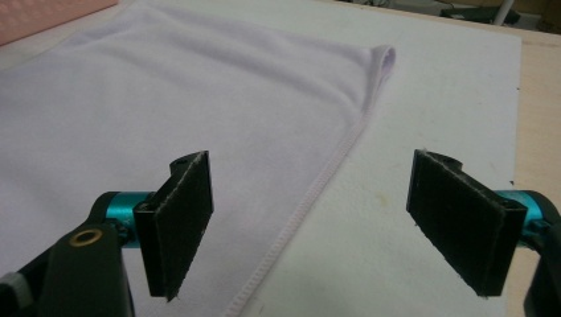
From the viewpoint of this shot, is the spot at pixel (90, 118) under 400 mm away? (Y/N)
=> Y.
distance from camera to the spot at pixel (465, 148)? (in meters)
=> 0.212 m.
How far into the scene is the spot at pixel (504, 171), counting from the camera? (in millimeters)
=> 197 mm.
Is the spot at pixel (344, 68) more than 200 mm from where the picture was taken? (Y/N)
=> Y.
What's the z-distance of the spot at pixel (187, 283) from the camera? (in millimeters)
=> 151 mm.
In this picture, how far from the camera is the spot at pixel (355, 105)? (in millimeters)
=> 253 mm.
